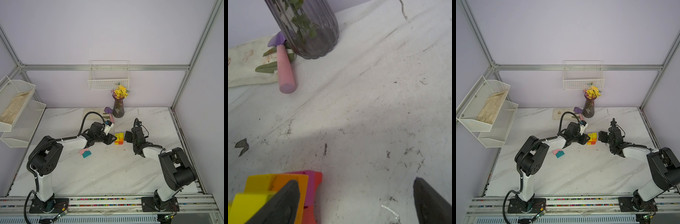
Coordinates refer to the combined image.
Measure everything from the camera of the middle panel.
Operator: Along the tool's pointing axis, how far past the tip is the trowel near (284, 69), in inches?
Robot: 7.6
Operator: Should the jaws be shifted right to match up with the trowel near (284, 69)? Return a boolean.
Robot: False
